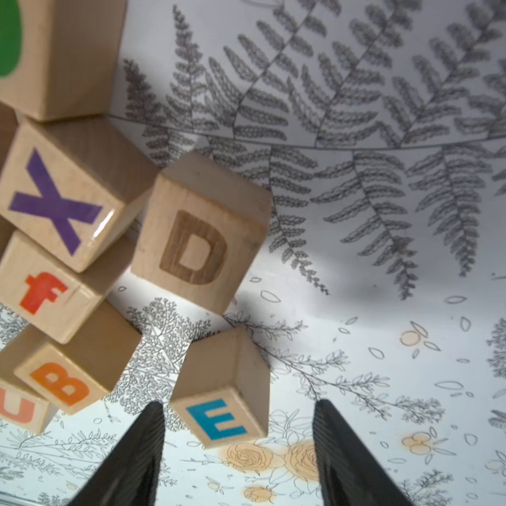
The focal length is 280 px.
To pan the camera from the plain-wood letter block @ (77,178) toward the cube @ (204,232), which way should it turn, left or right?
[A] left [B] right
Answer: [B]
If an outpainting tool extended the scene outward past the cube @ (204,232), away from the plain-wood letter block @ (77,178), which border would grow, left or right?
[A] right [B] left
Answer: [A]
